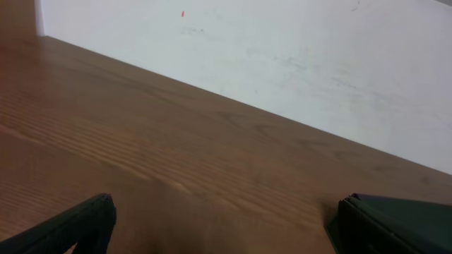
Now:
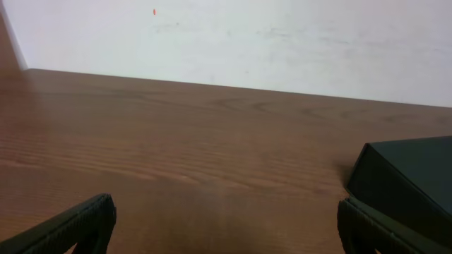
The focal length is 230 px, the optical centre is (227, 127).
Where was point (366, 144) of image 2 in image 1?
[354, 193]
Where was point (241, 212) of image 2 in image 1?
[226, 231]
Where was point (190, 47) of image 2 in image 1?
[208, 55]
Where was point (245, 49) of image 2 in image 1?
[260, 70]
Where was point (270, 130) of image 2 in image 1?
[266, 154]
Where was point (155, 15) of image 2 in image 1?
[182, 16]
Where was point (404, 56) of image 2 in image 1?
[403, 113]
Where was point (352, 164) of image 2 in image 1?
[335, 206]
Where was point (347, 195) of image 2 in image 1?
[326, 236]
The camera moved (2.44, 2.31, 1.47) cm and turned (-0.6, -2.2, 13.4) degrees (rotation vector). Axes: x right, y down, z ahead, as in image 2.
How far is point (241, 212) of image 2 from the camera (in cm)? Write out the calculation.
Match in image 1: (226, 231)
Lens distortion: small
Corrected for the turn = (226, 231) rotated by (0.6, 2.2, -13.4) degrees = (259, 225)
Disparity in x = 259 - 241 = 18 px
Pixels from centre = 259 - 227 = 32 px
Depth = (focal length * move right - pixels from centre * move ahead) / disparity = (230 * 2.44 - 32 * 1.47) / 18 = (561.2 - 47.04) / 18 = 514.16 / 18 = 28.6 cm
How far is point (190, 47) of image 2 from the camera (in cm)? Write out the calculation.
Match in image 1: (208, 55)
Lens distortion: small
Corrected for the turn = (208, 55) rotated by (0.6, 2.2, -13.4) degrees = (200, 58)
Disparity in y = 58 - 47 = 11 px
Pixels from centre = 58 - 127 = -69 px
Depth = (focal length * move down - pixels from centre * move ahead) / disparity = (230 * 2.31 - (-69) * 1.47) / 11 = (531.3 - (-101.43)) / 11 = 632.73 / 11 = 57.5 cm
